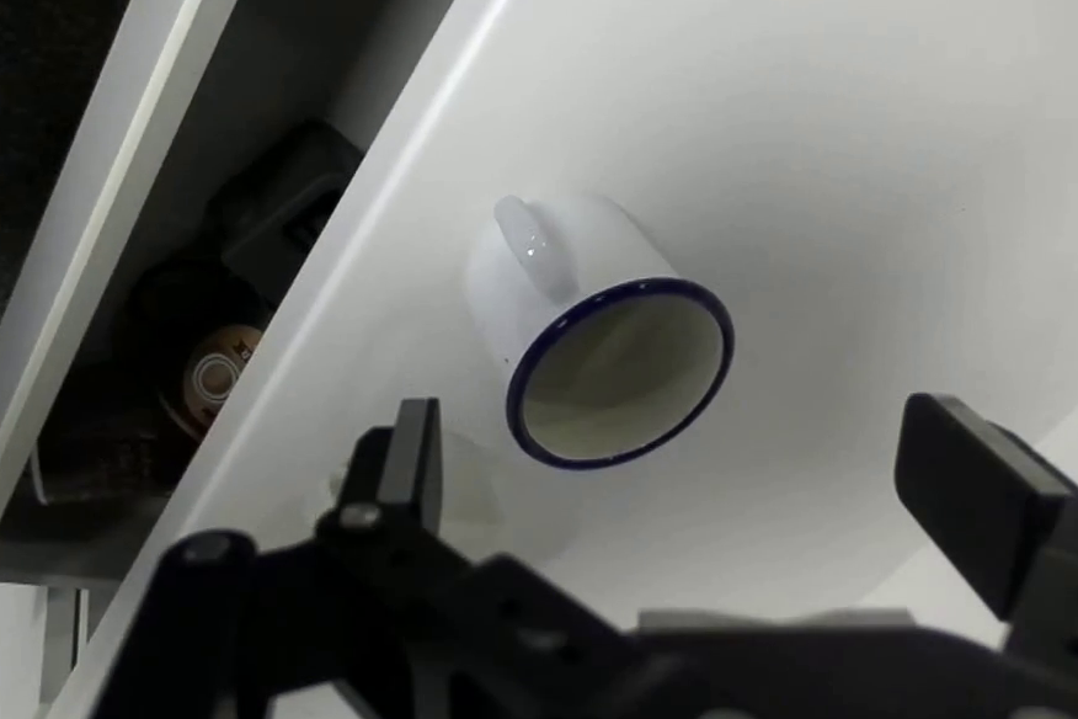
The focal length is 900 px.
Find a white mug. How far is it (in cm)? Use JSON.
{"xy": [614, 362], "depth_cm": 35.5}
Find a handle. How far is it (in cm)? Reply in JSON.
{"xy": [543, 257], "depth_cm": 31.9}
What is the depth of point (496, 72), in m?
0.323
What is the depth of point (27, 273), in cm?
52.7
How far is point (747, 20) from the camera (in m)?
0.343
